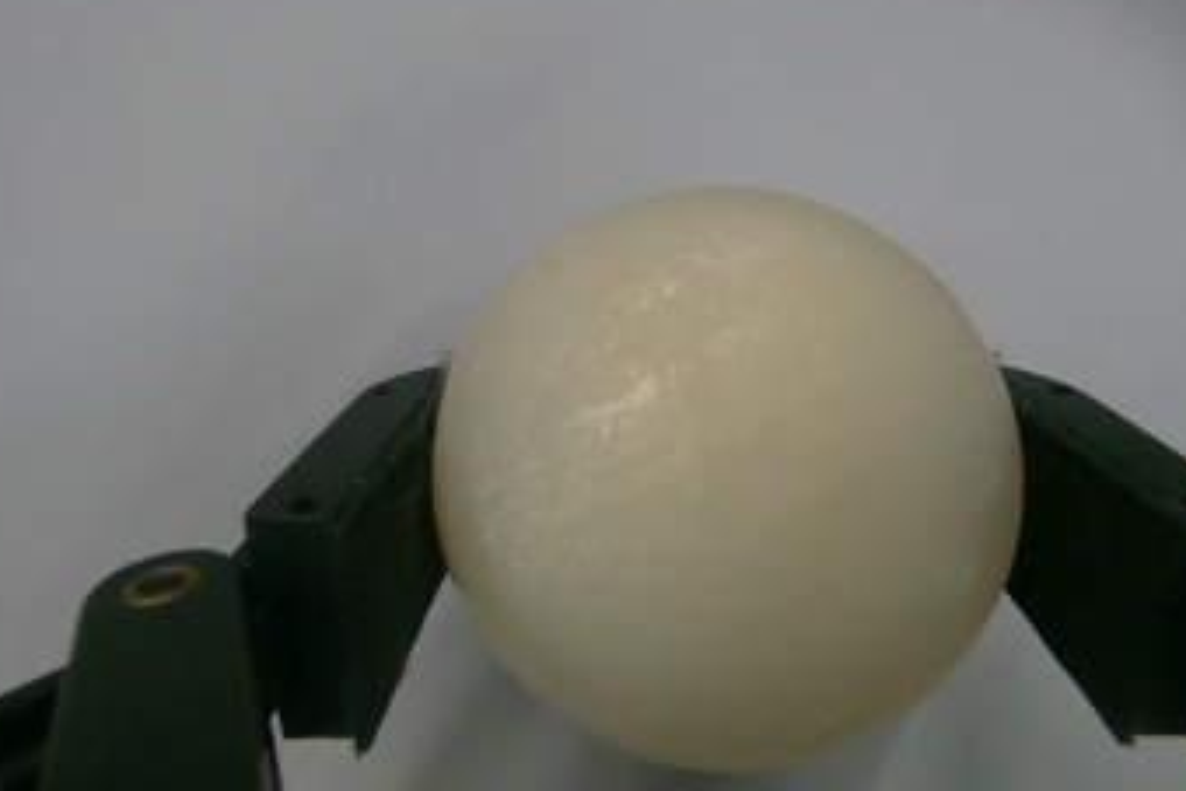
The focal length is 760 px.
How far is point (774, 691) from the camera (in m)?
0.070
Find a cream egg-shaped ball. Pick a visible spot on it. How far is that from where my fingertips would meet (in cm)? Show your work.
Where the fingertips would meet: pixel (698, 421), depth ≈ 11.4 cm
Cream egg-shaped ball: pixel (729, 449), depth ≈ 7.1 cm
Ahead = object depth − fingertip depth = 7.1 − 11.4 = -4.3 cm
Right of the fingertips ≈ -0.1 cm
Down from the fingertips ≈ 0.0 cm
Straight-line distance = √(ahead² + right² + down²) = √((-4.3)² + (-0.1)² + 0.0²) = 4.3 cm
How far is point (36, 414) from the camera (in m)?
0.134
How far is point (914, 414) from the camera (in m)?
0.074
